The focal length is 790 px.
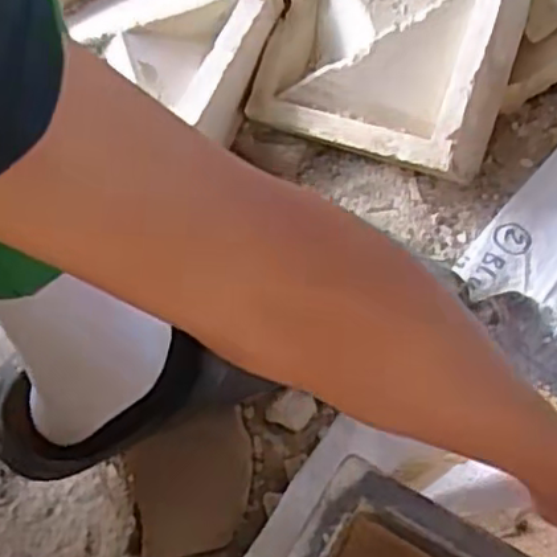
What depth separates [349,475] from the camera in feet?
1.599

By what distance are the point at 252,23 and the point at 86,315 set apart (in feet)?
1.002

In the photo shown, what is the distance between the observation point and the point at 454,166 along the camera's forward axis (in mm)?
636

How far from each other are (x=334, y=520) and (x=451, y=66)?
1.188 ft

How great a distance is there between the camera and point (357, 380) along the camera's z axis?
33.8cm

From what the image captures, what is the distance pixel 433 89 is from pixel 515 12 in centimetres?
9.7

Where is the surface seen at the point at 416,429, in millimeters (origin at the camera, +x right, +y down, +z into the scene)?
(67, 72, 380)

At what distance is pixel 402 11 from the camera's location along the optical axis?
0.656 meters

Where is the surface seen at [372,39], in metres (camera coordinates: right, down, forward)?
(0.081, -0.205, 0.658)

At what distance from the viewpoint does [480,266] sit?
650 millimetres

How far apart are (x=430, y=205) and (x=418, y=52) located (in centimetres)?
13.3

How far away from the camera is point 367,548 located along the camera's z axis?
522 millimetres

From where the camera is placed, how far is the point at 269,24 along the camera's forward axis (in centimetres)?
66.4

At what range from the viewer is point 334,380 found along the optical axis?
33.7 cm

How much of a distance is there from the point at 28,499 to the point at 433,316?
42.2 centimetres

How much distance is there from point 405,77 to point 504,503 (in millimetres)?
349

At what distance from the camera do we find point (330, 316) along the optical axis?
12.08 inches

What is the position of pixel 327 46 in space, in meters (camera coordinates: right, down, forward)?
(0.044, -0.204, 0.681)
